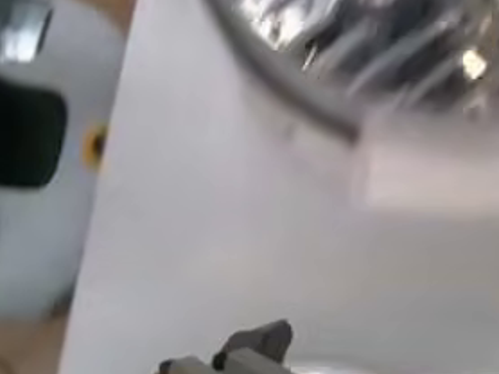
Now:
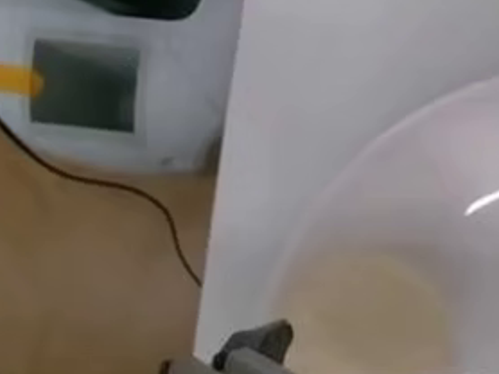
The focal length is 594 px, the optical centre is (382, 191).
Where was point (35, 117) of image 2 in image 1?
out of view
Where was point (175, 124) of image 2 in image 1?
[20, 284]
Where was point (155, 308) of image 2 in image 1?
out of view
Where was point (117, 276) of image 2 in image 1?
out of view
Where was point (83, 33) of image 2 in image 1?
out of view
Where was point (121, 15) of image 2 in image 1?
out of view
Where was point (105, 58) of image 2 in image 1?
out of view
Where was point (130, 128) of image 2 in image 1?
out of view
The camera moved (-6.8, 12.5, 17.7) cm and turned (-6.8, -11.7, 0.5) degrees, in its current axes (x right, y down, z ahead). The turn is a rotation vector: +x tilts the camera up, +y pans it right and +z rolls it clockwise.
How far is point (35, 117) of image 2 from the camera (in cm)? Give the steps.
Same point in image 1: out of view, so can't triangulate
Estimated depth ≈ 82.6 cm
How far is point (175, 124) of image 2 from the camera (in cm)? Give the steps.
Same point in image 1: (20, 284)
Lens distortion: small
Without the rotation = (20, 284) rotated by (6.8, 11.7, -0.5) degrees = (173, 210)
Disparity in y = 210 - 124 = 86 px
Pixels from centre = 210 - 191 = 19 px
Depth = (focal length · move down - pixels from centre · move ahead) / disparity = (594 · 12.5 - 19 · 17.7) / 86 = (7425 - 336.3) / 86 = 7088.7 / 86 = 82.4 cm
